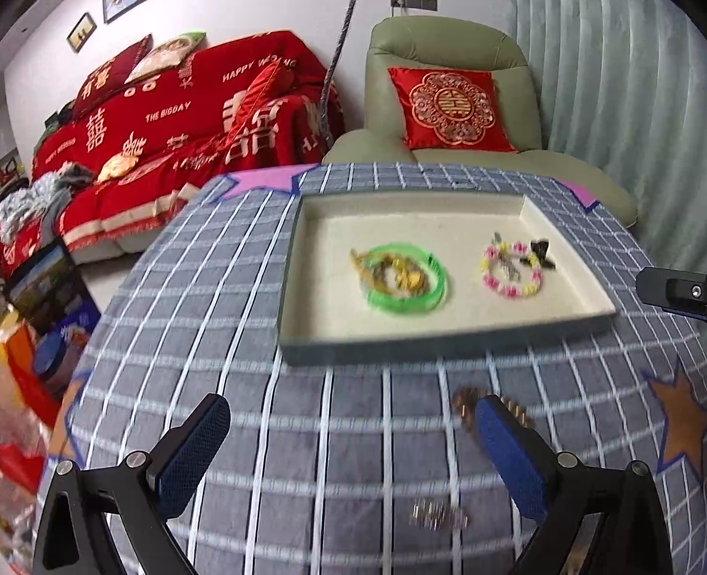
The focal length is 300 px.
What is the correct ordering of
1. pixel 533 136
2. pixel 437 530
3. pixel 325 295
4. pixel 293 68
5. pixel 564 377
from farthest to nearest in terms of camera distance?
pixel 293 68 > pixel 533 136 > pixel 325 295 > pixel 564 377 > pixel 437 530

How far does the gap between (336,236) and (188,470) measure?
0.278 metres

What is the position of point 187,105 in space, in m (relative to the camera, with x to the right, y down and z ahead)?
(-0.864, -0.982, 1.172)

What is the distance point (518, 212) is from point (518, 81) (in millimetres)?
1112

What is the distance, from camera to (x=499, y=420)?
0.085 m

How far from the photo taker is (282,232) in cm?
33.9

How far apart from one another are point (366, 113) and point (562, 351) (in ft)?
3.890

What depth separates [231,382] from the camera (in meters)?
0.197

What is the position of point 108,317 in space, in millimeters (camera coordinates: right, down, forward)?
(-275, 27, 248)

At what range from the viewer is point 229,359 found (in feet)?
0.694

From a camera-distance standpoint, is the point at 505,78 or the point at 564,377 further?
the point at 505,78

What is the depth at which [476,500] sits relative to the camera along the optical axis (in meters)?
0.129

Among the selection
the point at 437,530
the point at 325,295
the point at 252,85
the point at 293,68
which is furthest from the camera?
the point at 293,68

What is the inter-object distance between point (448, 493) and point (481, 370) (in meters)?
0.092

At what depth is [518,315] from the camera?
8.97 inches

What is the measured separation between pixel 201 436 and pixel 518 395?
0.196m

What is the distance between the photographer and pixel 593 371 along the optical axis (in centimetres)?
18.1

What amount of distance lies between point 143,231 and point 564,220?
54.09 inches

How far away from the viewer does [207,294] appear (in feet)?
0.878

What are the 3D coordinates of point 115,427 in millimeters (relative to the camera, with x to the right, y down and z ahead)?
(-193, 108, 161)

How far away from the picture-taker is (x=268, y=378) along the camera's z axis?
198 mm

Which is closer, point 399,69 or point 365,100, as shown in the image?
point 399,69

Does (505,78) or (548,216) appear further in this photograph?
(505,78)
